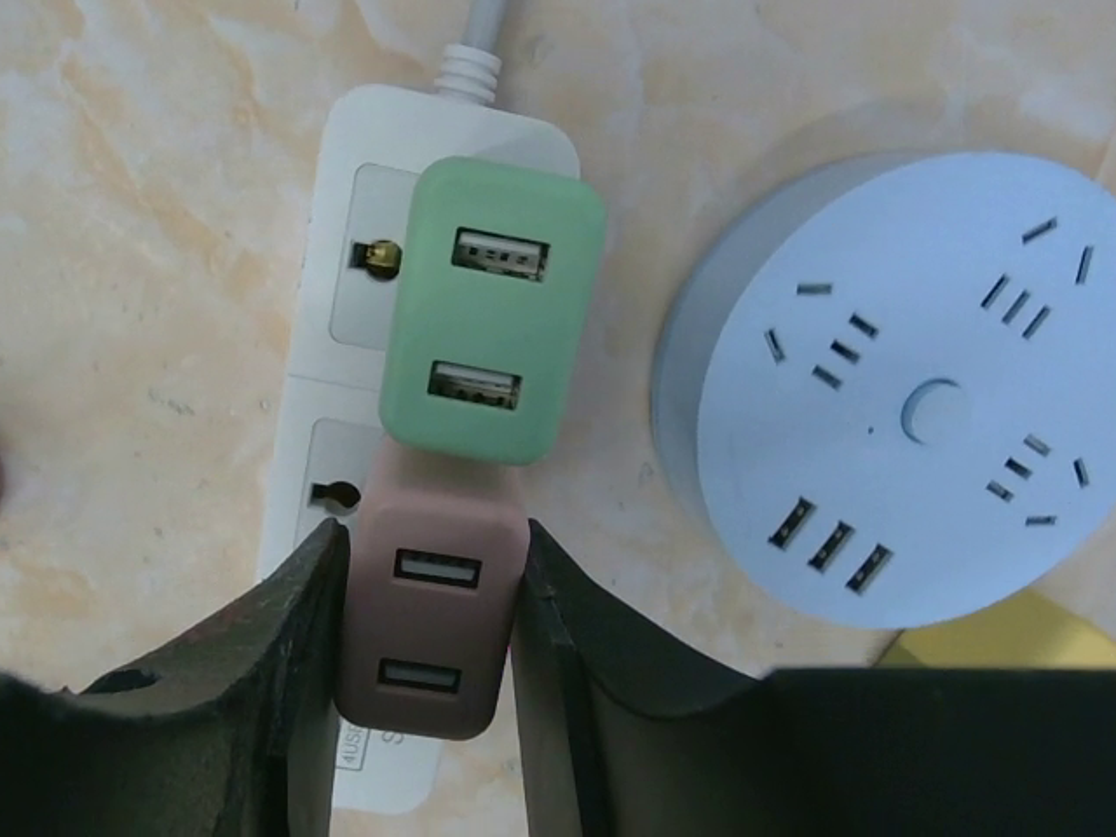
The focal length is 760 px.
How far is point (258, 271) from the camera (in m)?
0.17
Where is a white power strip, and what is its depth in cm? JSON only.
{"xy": [363, 229], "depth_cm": 14.4}
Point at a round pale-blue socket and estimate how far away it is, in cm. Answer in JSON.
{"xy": [921, 386], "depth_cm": 16.1}
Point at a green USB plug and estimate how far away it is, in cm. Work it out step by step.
Pixel: (492, 314)
Endpoints: (460, 456), (517, 167)
Size in the image = √((517 − 460)² + (456 − 167)²) = 295 px
Physical size ≈ 4.1 cm
Depth = focal length × physical size / size in the image = 760 × 4.1 / 295 = 10.6 cm
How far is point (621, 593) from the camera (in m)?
0.20
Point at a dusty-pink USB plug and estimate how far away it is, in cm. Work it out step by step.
Pixel: (431, 611)
Endpoints: (348, 575), (511, 609)
Size in the image = √((511 − 348)² + (609 − 575)²) = 167 px
Physical size ≈ 2.5 cm
Depth = focal length × physical size / size in the image = 760 × 2.5 / 167 = 11.4 cm
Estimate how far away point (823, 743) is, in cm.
3.9
